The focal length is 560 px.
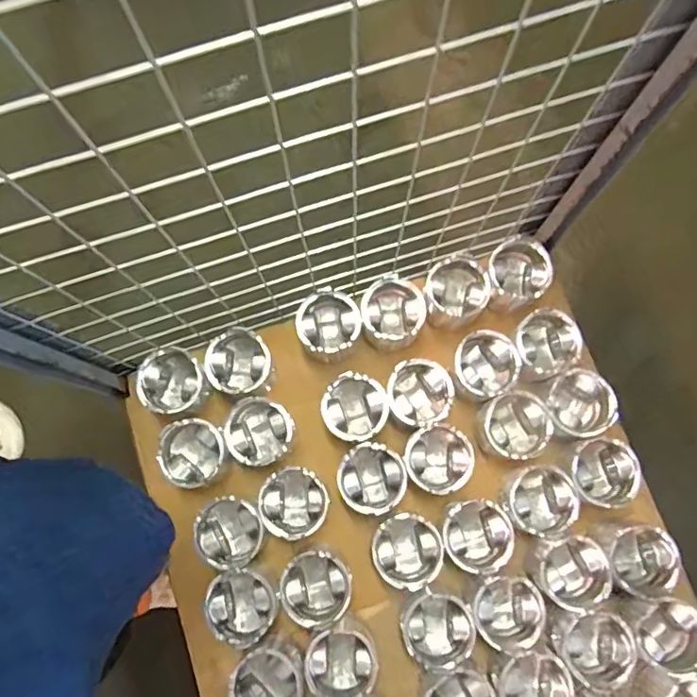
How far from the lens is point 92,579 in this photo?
1.399ft

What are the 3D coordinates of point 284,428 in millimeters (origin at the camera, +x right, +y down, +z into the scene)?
(-89, 111, 771)

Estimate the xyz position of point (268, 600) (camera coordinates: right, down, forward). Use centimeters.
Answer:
(-10.4, 32.9, 72.6)

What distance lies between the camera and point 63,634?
0.41 metres

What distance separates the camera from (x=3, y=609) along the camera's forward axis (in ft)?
1.25

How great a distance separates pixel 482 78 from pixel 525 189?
269 millimetres

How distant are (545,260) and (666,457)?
482 mm

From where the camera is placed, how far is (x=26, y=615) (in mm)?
391

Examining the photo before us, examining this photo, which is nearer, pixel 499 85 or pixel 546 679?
pixel 499 85

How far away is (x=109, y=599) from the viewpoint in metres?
0.44

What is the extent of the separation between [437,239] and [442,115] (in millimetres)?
298

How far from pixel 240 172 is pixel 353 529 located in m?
0.55

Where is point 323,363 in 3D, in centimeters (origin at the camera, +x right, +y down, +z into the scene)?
(-3.9, 2.3, 86.2)

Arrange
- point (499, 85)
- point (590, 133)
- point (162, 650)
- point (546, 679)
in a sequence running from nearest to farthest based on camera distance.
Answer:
point (499, 85), point (590, 133), point (546, 679), point (162, 650)

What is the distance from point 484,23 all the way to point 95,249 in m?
0.36

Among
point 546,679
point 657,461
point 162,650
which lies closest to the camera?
point 546,679

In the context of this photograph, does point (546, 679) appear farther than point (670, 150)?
No

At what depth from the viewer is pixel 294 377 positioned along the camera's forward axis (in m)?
0.86

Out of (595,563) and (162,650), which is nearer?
(595,563)

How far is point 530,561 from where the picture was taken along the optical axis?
77.3 cm

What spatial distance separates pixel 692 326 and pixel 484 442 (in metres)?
0.66

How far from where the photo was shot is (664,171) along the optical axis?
1351 mm

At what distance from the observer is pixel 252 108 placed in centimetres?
38.1
